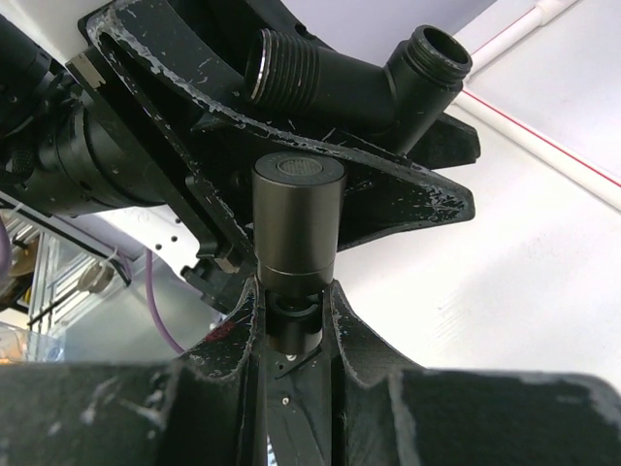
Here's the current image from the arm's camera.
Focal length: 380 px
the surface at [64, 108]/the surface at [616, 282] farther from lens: the surface at [616, 282]
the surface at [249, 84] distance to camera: 10.4cm
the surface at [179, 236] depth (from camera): 41.5cm
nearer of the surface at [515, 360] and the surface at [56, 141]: the surface at [56, 141]
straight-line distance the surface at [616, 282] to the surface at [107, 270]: 78.5cm
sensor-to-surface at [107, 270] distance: 73.8cm
